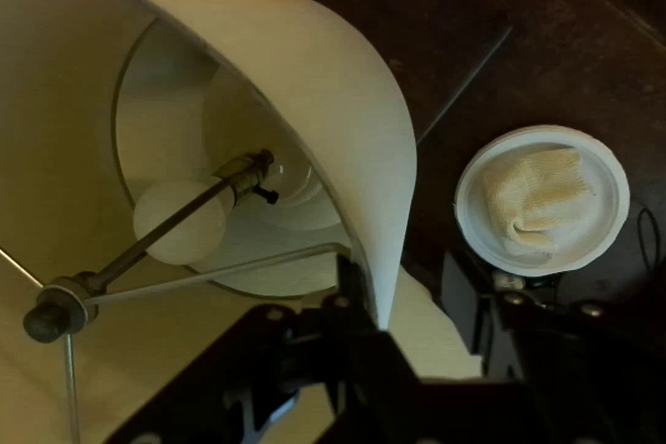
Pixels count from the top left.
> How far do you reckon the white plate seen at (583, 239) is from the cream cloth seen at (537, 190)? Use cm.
12.6 cm
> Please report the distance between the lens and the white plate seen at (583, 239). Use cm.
74.5 cm
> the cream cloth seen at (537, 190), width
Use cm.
15.9 cm
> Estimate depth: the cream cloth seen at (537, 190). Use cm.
71.0 cm
